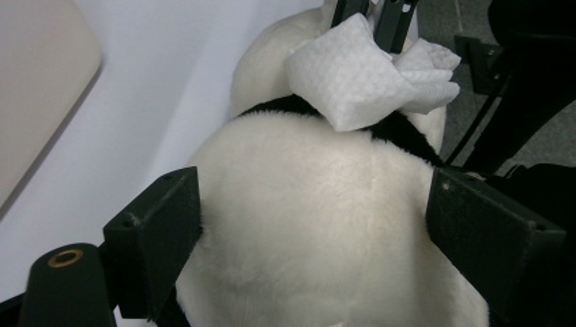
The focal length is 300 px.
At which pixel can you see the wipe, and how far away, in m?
[353, 75], 0.108 m

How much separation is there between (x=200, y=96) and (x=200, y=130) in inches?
1.47

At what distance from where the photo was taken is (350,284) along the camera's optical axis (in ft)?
0.34

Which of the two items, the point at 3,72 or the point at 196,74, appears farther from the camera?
the point at 196,74

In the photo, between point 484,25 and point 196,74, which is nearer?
point 196,74

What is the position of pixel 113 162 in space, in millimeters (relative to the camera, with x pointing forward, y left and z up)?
(238, 141, 1)

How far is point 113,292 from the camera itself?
2.55 inches

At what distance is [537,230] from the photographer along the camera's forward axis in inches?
2.34

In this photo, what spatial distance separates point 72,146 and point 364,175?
0.24 meters

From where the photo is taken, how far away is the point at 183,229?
84 millimetres

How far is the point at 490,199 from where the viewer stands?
7.0cm

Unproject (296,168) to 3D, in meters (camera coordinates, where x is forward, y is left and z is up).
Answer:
(0.117, -0.003, -0.002)

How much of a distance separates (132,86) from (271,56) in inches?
6.92

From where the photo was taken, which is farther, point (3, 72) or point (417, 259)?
point (3, 72)

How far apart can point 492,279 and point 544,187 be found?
36.6 centimetres

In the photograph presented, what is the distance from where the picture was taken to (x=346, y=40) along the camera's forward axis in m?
0.11

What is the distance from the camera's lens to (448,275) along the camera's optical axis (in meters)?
0.09

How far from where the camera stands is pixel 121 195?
0.23m
